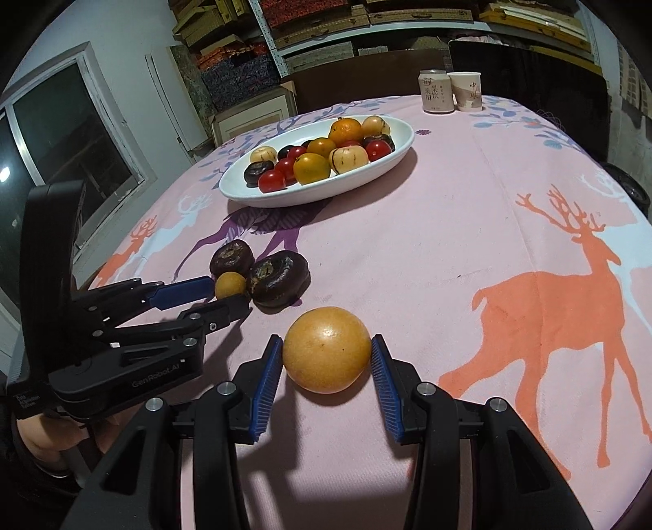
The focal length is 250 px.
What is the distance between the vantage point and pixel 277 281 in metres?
0.166

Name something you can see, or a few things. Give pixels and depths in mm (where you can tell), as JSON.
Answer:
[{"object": "metal-framed window", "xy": [69, 135]}, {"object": "larger golden-orange fruit", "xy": [327, 349], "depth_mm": 106}]

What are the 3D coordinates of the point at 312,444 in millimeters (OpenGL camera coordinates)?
(-8, -85, -107)

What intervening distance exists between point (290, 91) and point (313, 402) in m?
1.488

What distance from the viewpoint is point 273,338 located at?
11.7 cm

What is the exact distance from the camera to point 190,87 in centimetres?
113.7

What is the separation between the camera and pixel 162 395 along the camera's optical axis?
0.148m

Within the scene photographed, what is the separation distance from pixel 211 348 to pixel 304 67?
4.993ft

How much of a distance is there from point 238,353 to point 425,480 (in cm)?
14.3

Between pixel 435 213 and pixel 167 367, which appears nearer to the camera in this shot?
pixel 167 367

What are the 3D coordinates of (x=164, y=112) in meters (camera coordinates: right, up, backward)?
(-1.020, 1.028, -1.051)

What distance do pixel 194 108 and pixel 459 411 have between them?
6.312ft

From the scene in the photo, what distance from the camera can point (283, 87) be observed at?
1094mm

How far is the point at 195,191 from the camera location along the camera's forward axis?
16.42 inches

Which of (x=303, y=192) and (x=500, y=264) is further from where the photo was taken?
(x=303, y=192)

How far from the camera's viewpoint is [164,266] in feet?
0.893

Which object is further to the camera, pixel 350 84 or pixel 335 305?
pixel 350 84

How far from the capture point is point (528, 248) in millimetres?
139
